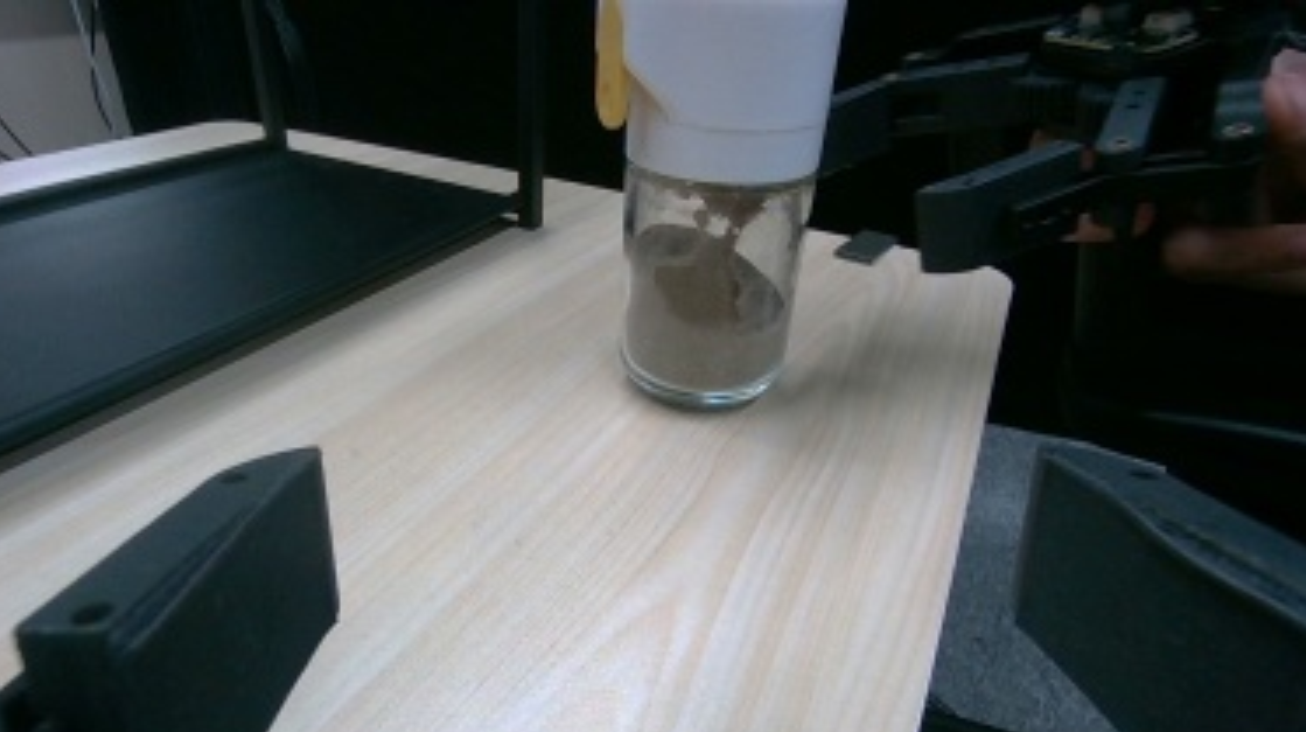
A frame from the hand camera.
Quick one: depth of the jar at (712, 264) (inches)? About 8.4in.
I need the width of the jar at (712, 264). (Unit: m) Around 0.048m, I'd say.
